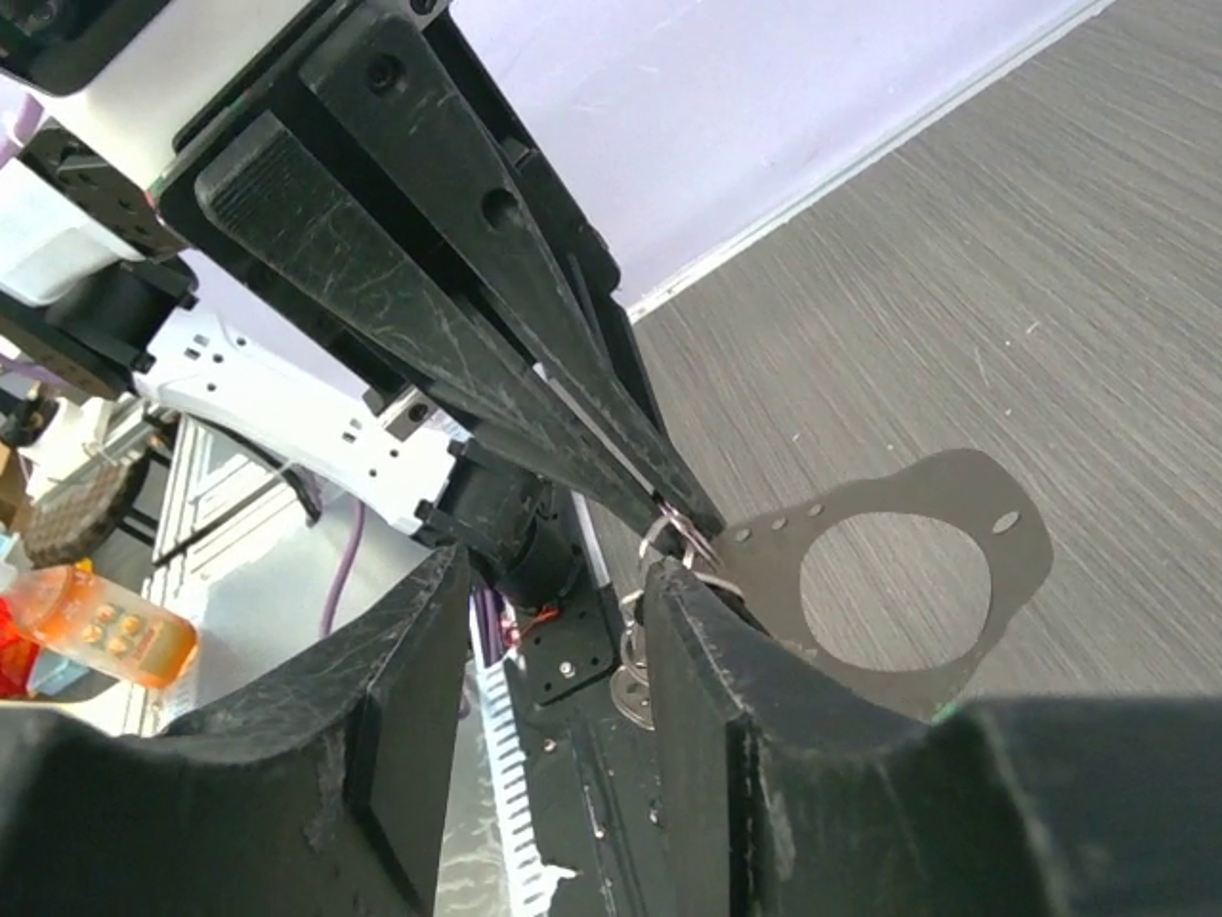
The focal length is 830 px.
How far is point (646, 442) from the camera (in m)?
0.17
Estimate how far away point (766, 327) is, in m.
0.67
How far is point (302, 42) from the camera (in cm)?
15.5
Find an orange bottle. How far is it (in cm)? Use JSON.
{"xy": [83, 616], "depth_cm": 77.9}
